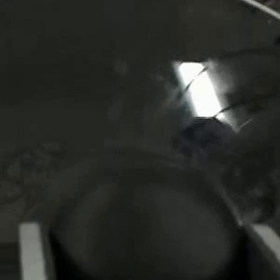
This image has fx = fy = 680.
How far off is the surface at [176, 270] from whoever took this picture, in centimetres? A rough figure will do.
About 16 centimetres.
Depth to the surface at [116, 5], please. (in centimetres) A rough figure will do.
Estimated at 24 centimetres.
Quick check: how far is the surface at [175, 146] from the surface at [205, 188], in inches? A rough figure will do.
Best guess: 2 inches.
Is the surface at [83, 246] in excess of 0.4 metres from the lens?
no
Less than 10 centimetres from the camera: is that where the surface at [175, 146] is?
no
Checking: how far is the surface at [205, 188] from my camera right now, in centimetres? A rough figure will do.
Maybe 17 centimetres.
